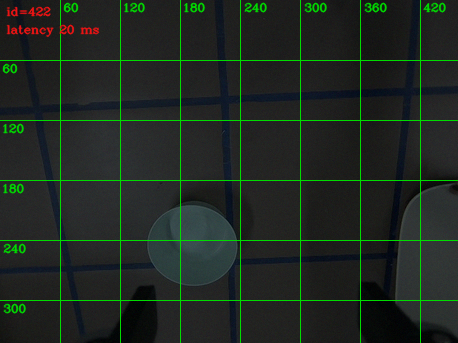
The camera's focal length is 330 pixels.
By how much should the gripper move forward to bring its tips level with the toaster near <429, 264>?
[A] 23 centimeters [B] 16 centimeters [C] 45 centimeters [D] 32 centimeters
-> D
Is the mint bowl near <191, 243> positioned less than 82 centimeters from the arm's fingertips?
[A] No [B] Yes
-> B
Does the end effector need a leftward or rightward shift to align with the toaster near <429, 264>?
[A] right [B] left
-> A
